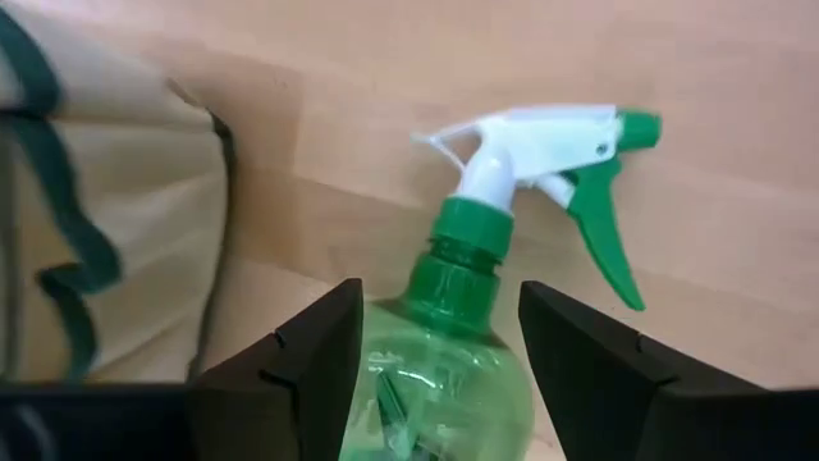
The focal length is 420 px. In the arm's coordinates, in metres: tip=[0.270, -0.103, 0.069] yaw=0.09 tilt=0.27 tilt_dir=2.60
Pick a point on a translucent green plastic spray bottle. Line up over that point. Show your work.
Translucent green plastic spray bottle: pixel (440, 372)
Spot straight below the gripper: (460, 263)
Error right in the picture ≈ -0.004 m
Error up in the picture ≈ -0.033 m
Picture right, in the arm's axes = (cos(yaw), sin(yaw)) = (cos(0.09), sin(0.09)) = (0.996, 0.090)
Picture up, in the arm's axes = (-sin(yaw), cos(yaw)) = (-0.090, 0.996)
Move = error right × picture right + error up × picture up = -0.004 × (0.996, 0.090) + (-0.033) × (-0.090, 0.996) = (-0.001, -0.033) m
New position = tip + move = (0.270, -0.103) + (-0.001, -0.033) = (0.269, -0.136) m
Distance to move = √((-0.001)² + (-0.033)²) = 0.033 m
Lined up before the move (within 0.02 m)? 0.033 ≥ 0.02, so no
